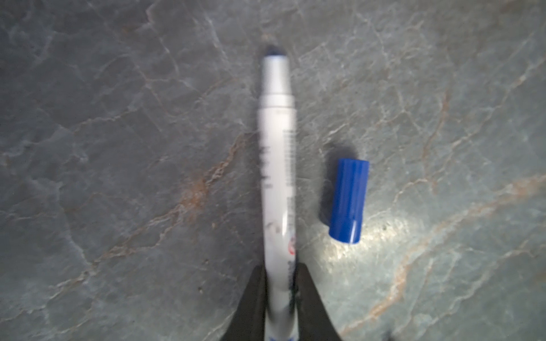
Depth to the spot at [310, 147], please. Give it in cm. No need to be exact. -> About 9 centimetres
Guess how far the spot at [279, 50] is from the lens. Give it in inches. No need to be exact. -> About 3 inches
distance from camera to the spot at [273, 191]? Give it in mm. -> About 82 millimetres
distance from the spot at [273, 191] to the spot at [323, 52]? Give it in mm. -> About 61 millimetres
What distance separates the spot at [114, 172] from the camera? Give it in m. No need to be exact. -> About 0.09 metres
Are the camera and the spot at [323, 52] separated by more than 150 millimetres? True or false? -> False
